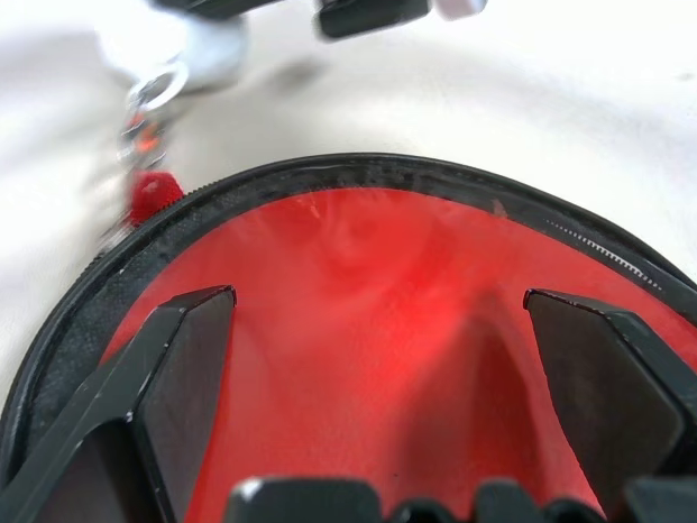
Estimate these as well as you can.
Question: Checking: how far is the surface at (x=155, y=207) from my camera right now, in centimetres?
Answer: approximately 13.4 centimetres

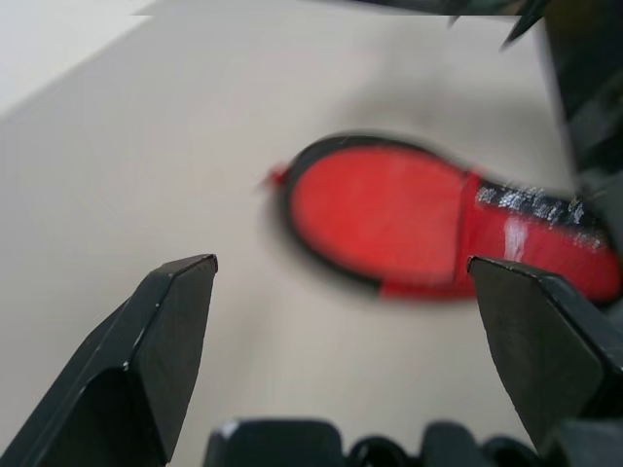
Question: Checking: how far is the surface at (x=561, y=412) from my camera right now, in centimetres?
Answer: approximately 6.6 centimetres

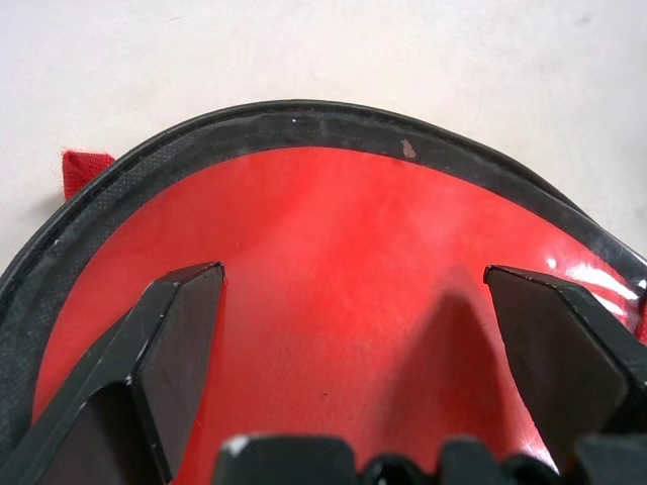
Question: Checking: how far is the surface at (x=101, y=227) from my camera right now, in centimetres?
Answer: approximately 10.0 centimetres

